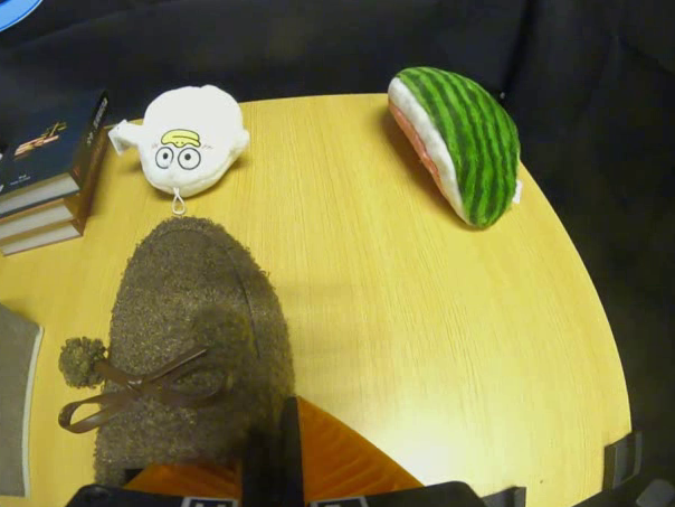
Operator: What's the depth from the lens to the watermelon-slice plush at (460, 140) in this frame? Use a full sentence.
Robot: From where the picture was taken, the watermelon-slice plush at (460, 140) is about 0.405 m away.
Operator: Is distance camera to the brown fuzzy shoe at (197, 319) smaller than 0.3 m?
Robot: yes
